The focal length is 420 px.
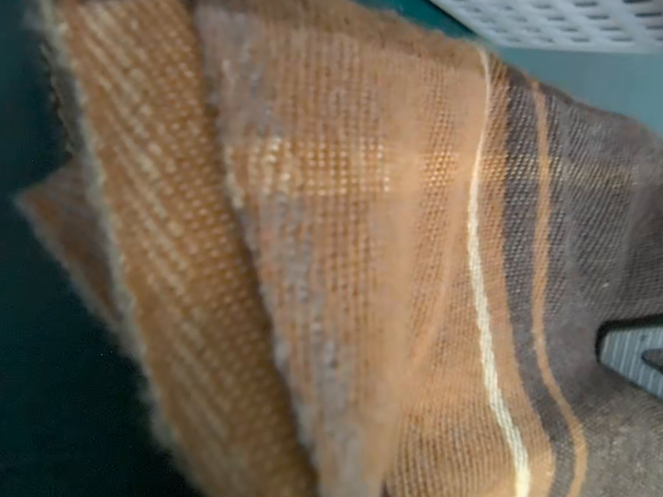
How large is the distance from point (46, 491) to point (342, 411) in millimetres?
74

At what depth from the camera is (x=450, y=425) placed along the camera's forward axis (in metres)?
0.12

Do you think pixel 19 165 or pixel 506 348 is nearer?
pixel 19 165

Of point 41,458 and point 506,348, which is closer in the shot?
point 41,458

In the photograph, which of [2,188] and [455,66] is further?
[455,66]

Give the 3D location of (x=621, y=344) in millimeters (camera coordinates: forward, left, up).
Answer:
(168, -111, -34)

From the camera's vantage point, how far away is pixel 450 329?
4.74 inches

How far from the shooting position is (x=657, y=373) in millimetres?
173

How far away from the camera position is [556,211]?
0.467ft

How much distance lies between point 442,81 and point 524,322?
8.0cm

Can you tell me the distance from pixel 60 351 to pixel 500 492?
0.12 meters

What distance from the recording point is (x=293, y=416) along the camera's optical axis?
7.6 cm

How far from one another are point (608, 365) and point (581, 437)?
0.03m

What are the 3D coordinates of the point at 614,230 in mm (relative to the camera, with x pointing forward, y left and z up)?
(159, -105, 7)

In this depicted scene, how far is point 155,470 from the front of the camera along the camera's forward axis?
11.6cm

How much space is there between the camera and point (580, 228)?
15.0 centimetres

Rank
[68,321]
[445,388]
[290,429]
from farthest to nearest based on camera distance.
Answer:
1. [445,388]
2. [68,321]
3. [290,429]

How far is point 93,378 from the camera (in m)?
0.10

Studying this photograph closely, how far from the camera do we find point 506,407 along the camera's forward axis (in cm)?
13.5

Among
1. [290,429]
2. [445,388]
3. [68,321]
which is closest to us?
[290,429]

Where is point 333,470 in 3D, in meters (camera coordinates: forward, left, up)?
(0.076, 0.000, -0.035)

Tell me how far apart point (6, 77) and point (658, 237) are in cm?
21.8

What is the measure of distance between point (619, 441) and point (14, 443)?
0.20 meters
